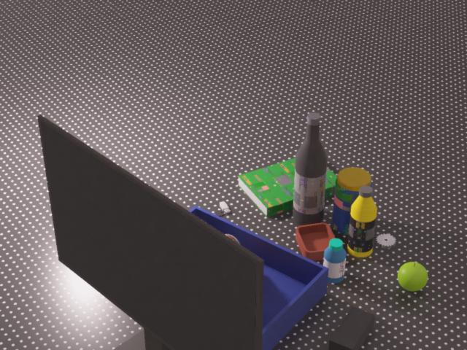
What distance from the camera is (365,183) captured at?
2204 mm

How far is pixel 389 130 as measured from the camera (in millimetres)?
2663

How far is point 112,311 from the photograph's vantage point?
2073 millimetres

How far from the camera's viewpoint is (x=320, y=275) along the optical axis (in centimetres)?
205.6

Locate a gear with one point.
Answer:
(385,241)

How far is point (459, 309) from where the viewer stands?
6.816 ft

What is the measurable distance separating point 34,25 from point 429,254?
5.446ft

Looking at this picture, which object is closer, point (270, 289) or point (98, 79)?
point (270, 289)

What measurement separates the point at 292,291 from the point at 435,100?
952 millimetres

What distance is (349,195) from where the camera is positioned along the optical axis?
7.242 ft

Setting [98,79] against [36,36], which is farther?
[36,36]

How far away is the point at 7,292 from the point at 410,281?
0.910 m

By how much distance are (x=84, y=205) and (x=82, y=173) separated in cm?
8.0

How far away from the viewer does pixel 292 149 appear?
8.494 feet

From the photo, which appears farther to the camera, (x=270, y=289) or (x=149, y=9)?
(x=149, y=9)

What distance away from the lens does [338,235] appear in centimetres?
228.7

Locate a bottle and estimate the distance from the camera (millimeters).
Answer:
(335, 260), 2107 millimeters

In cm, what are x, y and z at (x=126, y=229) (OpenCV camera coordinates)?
(-19.8, 10.1, 172.8)

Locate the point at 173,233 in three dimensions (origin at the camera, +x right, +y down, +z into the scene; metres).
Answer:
(-0.104, 0.101, 1.610)
